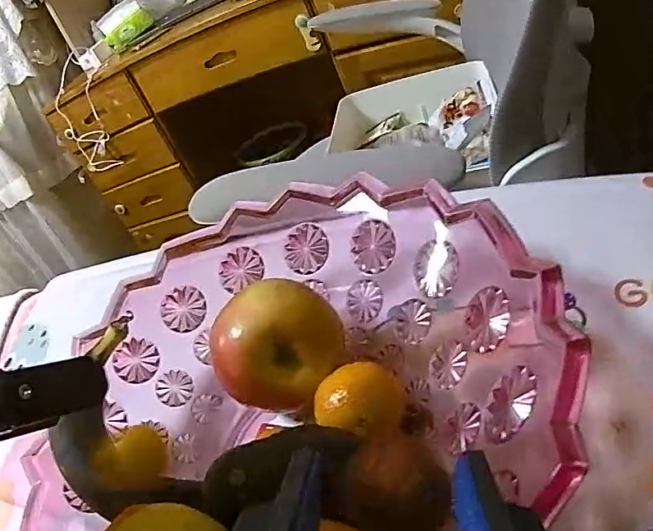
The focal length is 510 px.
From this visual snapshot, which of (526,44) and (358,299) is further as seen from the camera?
(526,44)

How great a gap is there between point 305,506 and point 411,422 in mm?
137

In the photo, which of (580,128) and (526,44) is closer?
(526,44)

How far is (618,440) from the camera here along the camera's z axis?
0.18 meters

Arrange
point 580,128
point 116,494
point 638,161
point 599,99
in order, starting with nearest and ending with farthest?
point 116,494 → point 580,128 → point 599,99 → point 638,161

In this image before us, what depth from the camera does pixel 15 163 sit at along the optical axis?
1.28 m

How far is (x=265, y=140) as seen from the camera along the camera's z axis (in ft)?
5.25

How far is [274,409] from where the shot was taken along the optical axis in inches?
9.37

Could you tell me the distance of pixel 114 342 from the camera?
0.27 meters

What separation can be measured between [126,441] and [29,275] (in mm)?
1685

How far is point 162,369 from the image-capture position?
28.7 centimetres

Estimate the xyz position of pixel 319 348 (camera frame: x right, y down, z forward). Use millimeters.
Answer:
(-3, 38, 232)

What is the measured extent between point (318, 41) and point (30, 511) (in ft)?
3.40

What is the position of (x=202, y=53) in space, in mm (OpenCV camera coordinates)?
(-300, -502, 1088)

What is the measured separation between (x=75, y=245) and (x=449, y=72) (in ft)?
4.08

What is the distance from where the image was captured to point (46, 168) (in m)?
1.36

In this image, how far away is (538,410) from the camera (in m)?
0.16

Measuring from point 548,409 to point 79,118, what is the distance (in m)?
1.41

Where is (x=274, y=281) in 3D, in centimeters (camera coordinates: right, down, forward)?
(-2.5, 0.7, 24.3)

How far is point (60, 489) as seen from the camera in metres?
0.22

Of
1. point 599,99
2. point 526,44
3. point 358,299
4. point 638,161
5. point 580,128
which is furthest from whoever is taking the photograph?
point 638,161

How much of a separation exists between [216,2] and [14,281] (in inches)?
46.92

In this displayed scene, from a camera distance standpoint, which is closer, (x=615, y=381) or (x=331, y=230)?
(x=615, y=381)
